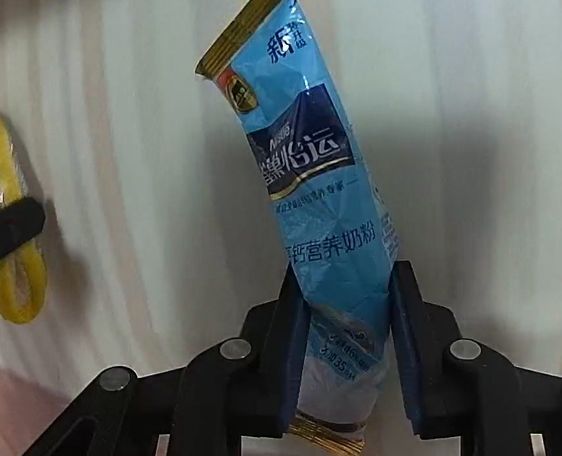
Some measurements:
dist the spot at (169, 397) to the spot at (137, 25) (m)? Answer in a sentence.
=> I get 0.111 meters.
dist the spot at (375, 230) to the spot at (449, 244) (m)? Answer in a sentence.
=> I get 0.030 meters.
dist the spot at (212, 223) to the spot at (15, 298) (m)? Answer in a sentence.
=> I get 0.101 meters.
